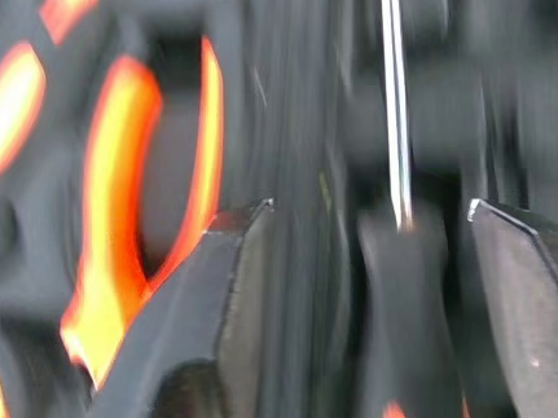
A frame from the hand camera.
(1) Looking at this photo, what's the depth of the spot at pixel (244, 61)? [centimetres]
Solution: 14.5
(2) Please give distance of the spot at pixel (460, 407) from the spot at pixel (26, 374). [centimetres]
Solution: 11.8
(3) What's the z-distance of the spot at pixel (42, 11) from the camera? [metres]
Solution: 0.189
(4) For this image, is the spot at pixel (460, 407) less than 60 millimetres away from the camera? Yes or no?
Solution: no
